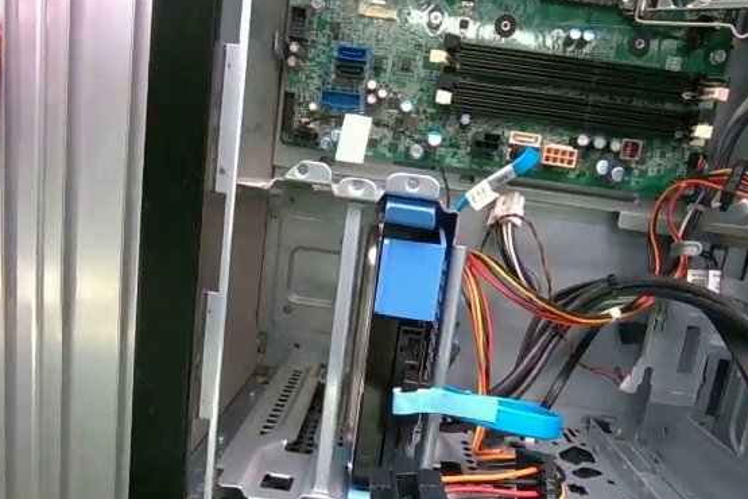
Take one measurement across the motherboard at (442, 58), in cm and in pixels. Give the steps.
Physical size ≈ 24.0 cm
Opposite edges: (285, 46), (723, 80)
Size in pixels = √((723 − 285)² + (80 − 46)²) = 439 px
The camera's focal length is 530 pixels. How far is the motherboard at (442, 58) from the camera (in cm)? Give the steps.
Depth = focal length × physical size / size in pixels = 530 × 24.0 / 439 = 29.0 cm
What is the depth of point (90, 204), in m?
0.341
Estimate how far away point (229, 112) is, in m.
0.164
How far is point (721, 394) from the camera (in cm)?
32.9
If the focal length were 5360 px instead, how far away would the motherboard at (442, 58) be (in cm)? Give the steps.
Depth = focal length × physical size / size in pixels = 5360 × 24.0 / 439 = 293.0 cm
